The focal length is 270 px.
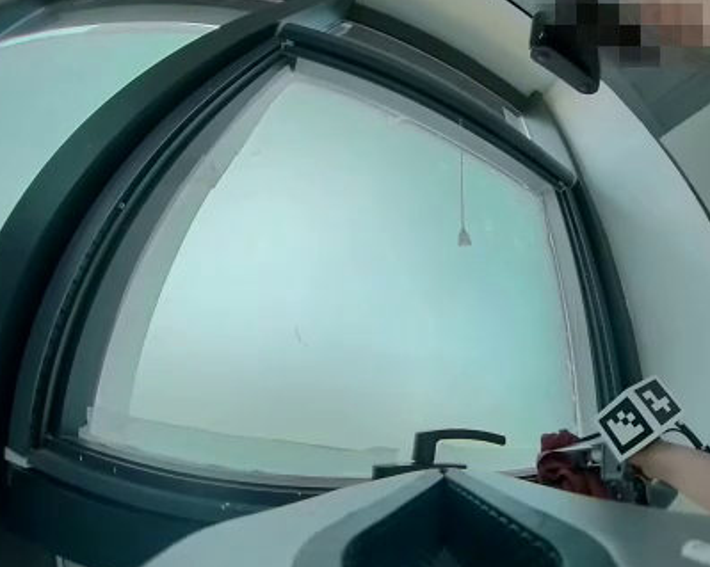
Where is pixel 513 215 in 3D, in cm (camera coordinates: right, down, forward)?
(37.0, -18.2, 58.5)

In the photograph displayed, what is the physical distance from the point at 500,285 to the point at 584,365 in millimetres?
257

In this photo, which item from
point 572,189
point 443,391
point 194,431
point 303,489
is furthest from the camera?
point 572,189

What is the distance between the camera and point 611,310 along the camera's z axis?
0.411 metres

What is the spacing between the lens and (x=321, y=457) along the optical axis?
264 millimetres

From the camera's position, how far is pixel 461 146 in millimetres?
642

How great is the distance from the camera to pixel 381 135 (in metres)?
0.565

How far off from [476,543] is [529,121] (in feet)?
4.474

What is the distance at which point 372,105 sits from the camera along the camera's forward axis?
0.614 meters

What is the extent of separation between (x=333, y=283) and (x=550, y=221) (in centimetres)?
63.8

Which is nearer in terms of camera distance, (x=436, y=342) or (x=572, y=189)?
(x=436, y=342)

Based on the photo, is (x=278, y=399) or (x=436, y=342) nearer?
(x=278, y=399)

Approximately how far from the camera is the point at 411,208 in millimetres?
482

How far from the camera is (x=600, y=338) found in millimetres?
390

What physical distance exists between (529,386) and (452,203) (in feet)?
1.280

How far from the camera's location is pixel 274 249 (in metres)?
0.376

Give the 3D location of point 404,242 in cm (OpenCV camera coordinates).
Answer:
(7.8, -6.8, 44.0)
